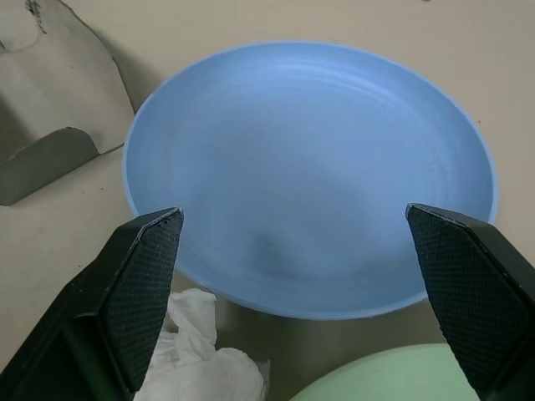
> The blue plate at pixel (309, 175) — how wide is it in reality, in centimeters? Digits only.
18.6
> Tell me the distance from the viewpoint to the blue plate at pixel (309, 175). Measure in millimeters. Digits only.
195
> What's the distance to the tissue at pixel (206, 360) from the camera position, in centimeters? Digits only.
11.4
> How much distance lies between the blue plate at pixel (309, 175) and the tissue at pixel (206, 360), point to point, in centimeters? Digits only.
11.7
